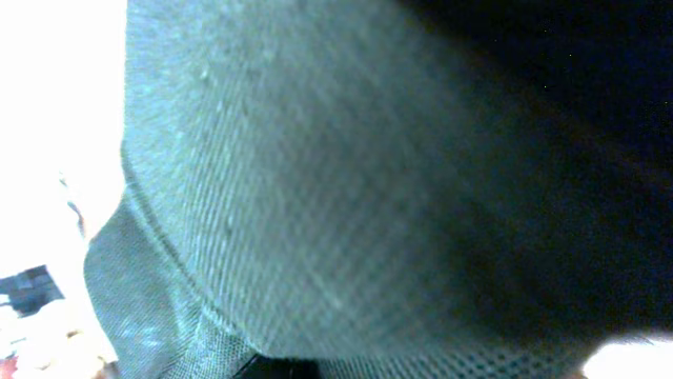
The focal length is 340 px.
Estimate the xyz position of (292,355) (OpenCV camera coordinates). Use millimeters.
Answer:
(-7, 30, 61)

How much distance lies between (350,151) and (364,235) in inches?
0.55

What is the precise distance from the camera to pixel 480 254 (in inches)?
2.08

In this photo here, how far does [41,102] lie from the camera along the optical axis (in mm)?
452

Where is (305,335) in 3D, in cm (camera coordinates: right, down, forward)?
(-0.5, 2.8, 6.4)

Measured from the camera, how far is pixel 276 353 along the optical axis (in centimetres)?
6.7

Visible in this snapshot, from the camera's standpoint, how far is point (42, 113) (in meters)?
0.46

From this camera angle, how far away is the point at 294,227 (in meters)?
0.06

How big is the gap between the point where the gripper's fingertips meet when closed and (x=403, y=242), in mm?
50

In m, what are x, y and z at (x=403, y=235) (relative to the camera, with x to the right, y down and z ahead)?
(0.011, 0.007, 0.054)

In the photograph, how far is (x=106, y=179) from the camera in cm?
34.7

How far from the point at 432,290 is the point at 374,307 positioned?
0.033 feet

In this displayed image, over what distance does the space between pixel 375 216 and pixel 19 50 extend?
615 mm

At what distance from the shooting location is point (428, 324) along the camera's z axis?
0.06 m

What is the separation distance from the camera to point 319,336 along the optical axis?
0.06 m

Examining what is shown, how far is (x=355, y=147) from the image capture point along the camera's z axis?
0.06 meters

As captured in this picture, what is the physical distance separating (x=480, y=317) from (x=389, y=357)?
1.7 cm

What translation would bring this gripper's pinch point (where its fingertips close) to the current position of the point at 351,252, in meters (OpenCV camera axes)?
(0.003, -0.024, -0.037)

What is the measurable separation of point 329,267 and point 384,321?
0.01 meters
